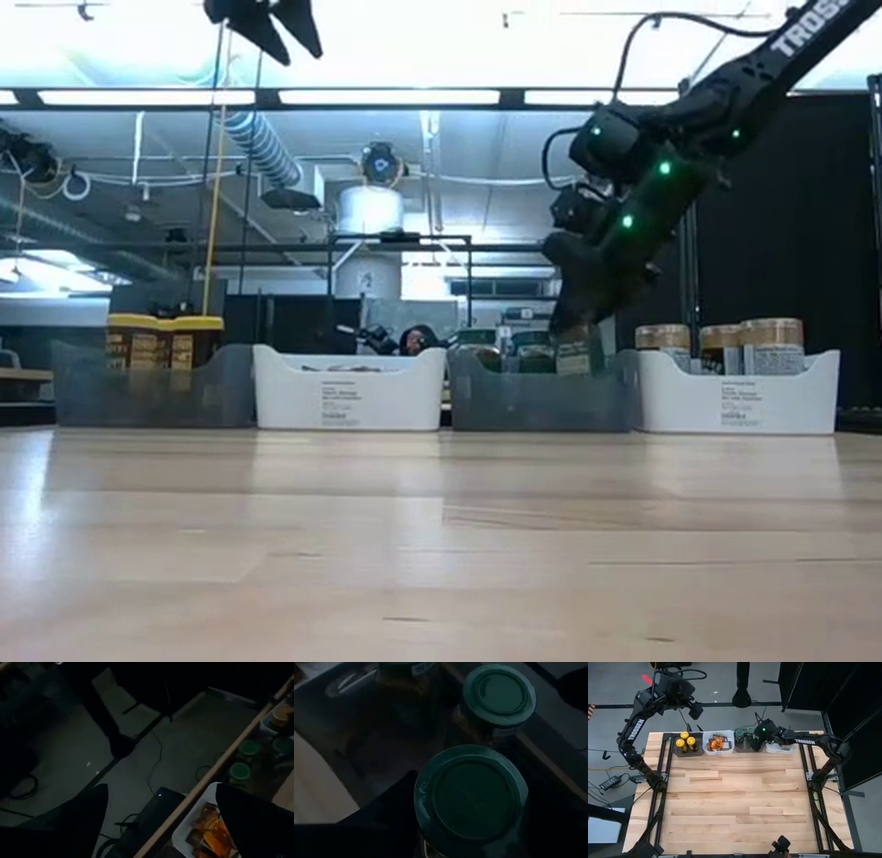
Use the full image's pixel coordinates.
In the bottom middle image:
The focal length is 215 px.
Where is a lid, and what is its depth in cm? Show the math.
Pixel: (432, 821)
Endpoints: (414, 803), (525, 803)
Apparent span = 525 - 414 = 111 px
Actual span: about 4.1 cm
Distance = focal length * actual span / apparent span = 215 * 4.1 / 111 = 7.9 cm
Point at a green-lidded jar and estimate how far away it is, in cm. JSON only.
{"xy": [470, 798], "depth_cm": 7.9}
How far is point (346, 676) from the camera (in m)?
0.173
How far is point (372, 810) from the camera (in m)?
0.066
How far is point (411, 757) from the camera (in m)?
0.225
